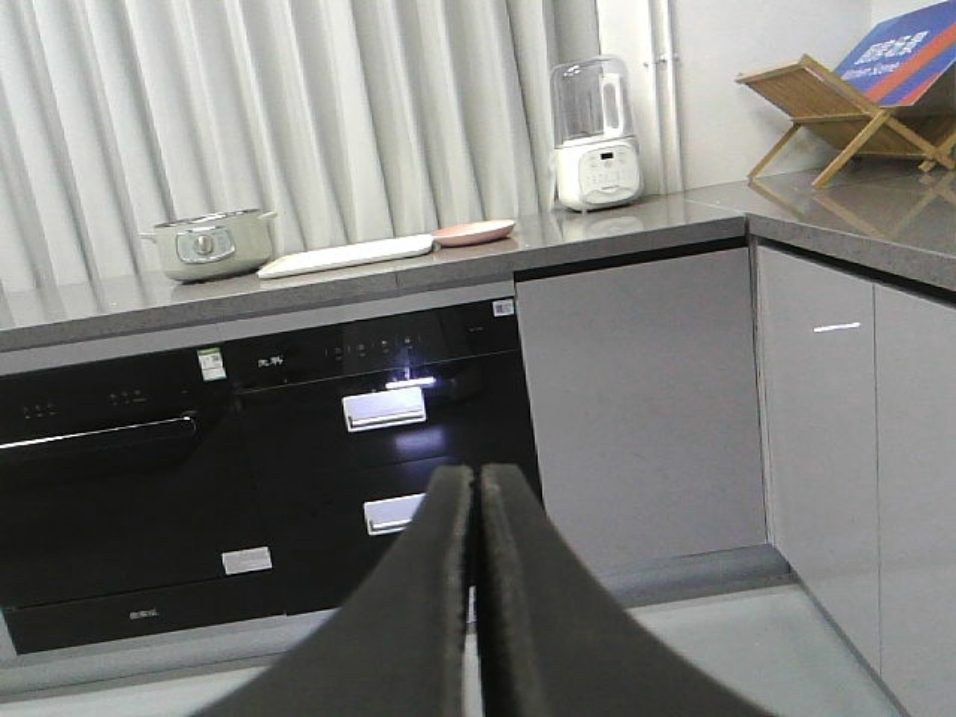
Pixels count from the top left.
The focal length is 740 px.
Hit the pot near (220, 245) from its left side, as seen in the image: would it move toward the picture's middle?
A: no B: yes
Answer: B
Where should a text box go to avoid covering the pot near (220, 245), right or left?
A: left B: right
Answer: B
